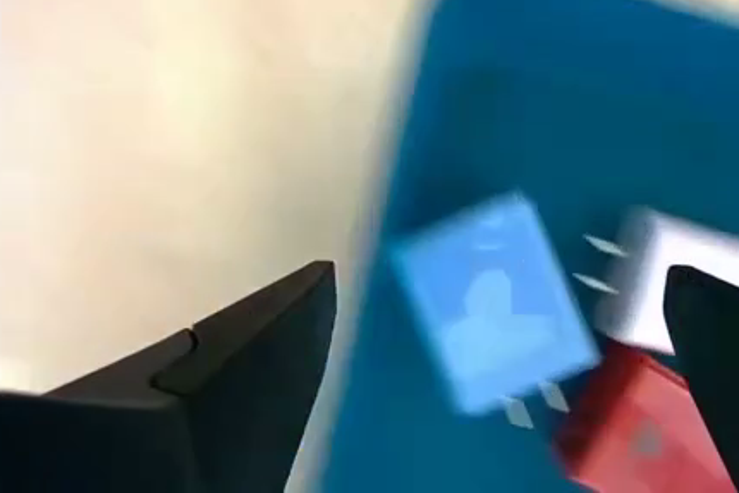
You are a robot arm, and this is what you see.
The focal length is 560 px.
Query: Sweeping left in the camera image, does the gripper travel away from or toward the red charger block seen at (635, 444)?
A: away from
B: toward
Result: A
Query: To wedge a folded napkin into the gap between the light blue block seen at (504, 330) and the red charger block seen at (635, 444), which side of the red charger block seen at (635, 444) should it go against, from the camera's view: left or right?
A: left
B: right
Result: A
